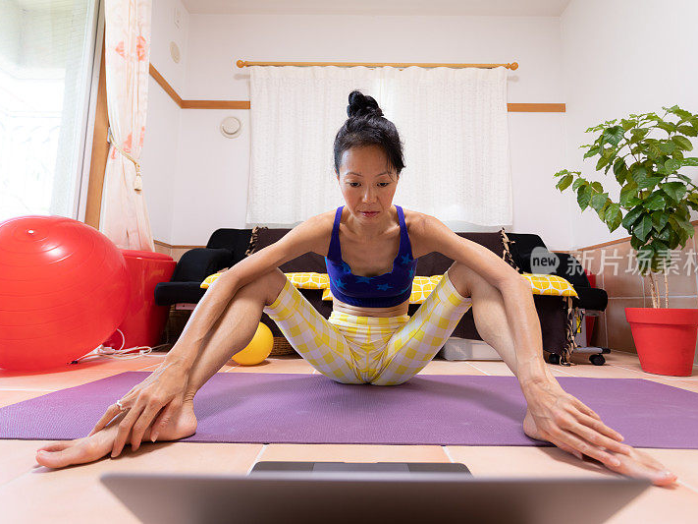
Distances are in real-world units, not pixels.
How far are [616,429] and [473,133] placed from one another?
326 cm

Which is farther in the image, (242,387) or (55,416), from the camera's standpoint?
(242,387)

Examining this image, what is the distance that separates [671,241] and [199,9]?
4357 mm

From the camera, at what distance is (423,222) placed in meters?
1.28

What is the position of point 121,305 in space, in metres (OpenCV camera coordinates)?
(-1.15, 0.22, 2.10)

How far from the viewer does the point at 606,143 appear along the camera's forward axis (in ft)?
7.30

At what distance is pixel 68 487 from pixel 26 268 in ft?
4.61

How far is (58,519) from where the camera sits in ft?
2.13

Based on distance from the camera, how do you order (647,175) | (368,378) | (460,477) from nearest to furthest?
(460,477) → (368,378) → (647,175)

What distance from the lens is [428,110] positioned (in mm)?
3895

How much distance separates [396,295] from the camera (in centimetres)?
145

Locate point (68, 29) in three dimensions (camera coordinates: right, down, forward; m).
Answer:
(-1.82, -1.51, 2.70)

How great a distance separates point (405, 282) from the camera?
1.42 metres

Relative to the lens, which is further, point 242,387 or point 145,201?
point 145,201

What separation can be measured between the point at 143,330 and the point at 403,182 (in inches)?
96.9

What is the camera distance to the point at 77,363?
7.25 ft

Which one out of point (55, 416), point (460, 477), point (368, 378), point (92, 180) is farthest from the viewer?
point (92, 180)

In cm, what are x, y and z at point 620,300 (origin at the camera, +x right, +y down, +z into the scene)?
(202, 28, 303)

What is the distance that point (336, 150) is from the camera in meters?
1.25

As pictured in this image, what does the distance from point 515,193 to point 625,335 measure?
5.12ft

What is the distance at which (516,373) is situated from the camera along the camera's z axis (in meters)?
0.98

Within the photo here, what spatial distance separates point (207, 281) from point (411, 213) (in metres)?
1.73

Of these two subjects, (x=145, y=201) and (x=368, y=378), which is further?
(x=145, y=201)
